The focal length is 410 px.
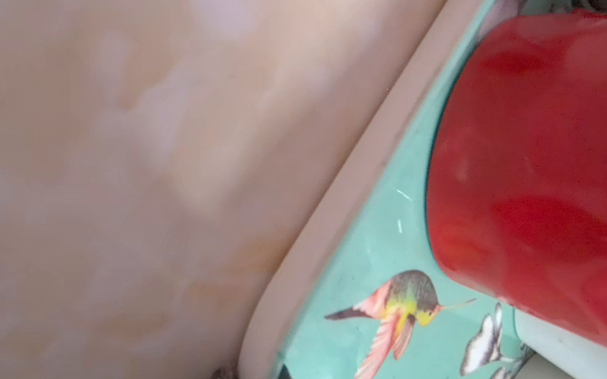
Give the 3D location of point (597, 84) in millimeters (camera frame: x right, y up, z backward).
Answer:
(60, 21, -94)

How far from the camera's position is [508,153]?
0.102 metres

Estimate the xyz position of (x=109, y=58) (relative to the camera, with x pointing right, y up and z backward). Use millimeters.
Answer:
(-31, 20, -60)

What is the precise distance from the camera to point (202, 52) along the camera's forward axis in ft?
0.231

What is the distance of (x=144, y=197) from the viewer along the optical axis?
2.76 inches

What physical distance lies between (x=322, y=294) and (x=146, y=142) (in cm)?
5.5

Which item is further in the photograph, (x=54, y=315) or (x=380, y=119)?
(x=380, y=119)

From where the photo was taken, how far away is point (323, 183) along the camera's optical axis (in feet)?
0.331

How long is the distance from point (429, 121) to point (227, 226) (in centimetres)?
6.0

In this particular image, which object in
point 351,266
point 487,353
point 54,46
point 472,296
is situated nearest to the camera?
point 54,46

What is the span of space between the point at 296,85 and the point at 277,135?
0.011m

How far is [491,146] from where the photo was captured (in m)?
0.105

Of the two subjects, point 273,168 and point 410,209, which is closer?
point 273,168

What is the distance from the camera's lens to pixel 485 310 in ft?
0.544

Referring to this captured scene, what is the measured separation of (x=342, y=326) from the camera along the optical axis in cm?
11.0

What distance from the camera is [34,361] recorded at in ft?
0.211

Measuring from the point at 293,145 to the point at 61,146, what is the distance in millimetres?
48

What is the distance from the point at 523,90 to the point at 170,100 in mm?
81

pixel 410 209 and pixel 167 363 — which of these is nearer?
pixel 167 363

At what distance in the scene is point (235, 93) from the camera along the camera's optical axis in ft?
0.253

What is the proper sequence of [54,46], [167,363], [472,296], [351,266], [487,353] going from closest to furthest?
[54,46], [167,363], [351,266], [472,296], [487,353]

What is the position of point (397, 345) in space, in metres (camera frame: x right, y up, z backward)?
(0.027, -0.044, -0.133)
